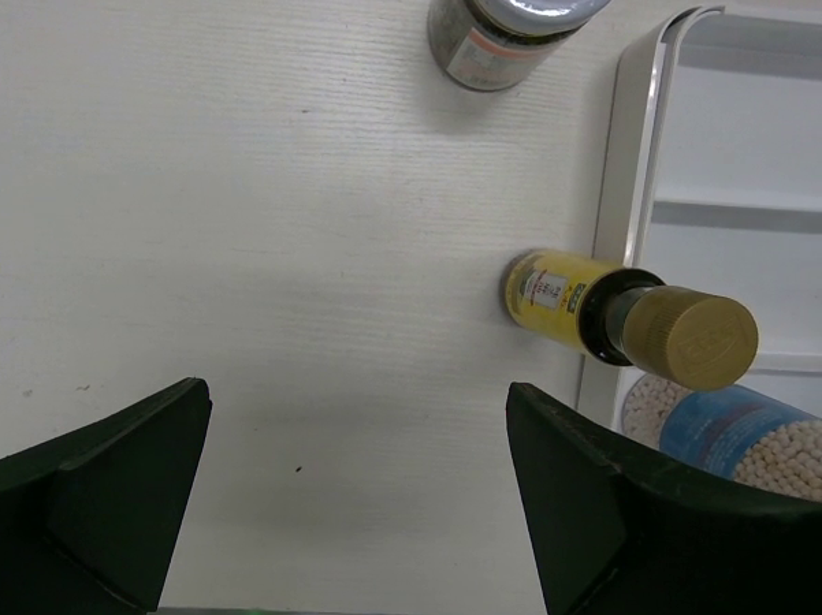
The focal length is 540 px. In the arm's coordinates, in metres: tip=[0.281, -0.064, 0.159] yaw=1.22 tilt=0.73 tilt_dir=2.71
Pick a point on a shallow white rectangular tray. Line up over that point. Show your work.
Shallow white rectangular tray: at (710, 201)
Where the gripper would land: (347, 321)
Error right in the image ≈ 0.196 m
Error up in the image ≈ 0.065 m
Image right, in the arm's axes = (cos(yaw), sin(yaw)) = (cos(1.22), sin(1.22)) = (0.344, 0.939)
Image up, in the arm's axes = (-sin(yaw), cos(yaw)) = (-0.939, 0.344)
Move = error right · image right + error up · image up = 0.196 · (0.344, 0.939) + 0.065 · (-0.939, 0.344) = (0.006, 0.206) m
Target = tip + move = (0.281, -0.064) + (0.006, 0.206) = (0.287, 0.142) m
Length of the move = √(0.006² + 0.206²) = 0.206 m
Lined up to begin with (within 0.02 m)? 0.206 ≥ 0.02, so no
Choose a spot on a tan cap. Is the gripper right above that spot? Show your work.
Tan cap: at (692, 338)
Where the gripper would land: (347, 321)
Error right in the image ≈ 0.094 m
Error up in the image ≈ 0.015 m, ignoring height (the point only appears below the landing spot because of the viewpoint)
Image right, in the arm's axes = (cos(yaw), sin(yaw)) = (cos(1.22), sin(1.22)) = (0.344, 0.939)
Image up, in the arm's axes = (-sin(yaw), cos(yaw)) = (-0.939, 0.344)
Move = error right · image right + error up · image up = 0.094 · (0.344, 0.939) + 0.015 · (-0.939, 0.344) = (0.018, 0.093) m
Target = tip + move = (0.281, -0.064) + (0.018, 0.093) = (0.299, 0.029) m
Length of the move = √(0.018² + 0.093²) = 0.095 m
Lined up (within 0.02 m)? 0.095 ≥ 0.02, so no
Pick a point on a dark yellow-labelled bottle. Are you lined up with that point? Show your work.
Dark yellow-labelled bottle: at (610, 310)
Where the gripper would land: (347, 321)
Error right in the image ≈ 0.089 m
Error up in the image ≈ 0.019 m
Image right, in the arm's axes = (cos(yaw), sin(yaw)) = (cos(1.22), sin(1.22)) = (0.344, 0.939)
Image up, in the arm's axes = (-sin(yaw), cos(yaw)) = (-0.939, 0.344)
Move = error right · image right + error up · image up = 0.089 · (0.344, 0.939) + 0.019 · (-0.939, 0.344) = (0.013, 0.090) m
Target = tip + move = (0.281, -0.064) + (0.013, 0.090) = (0.294, 0.026) m
Length of the move = √(0.013² + 0.090²) = 0.091 m
Lined up (within 0.02 m)? 0.091 ≥ 0.02, so no
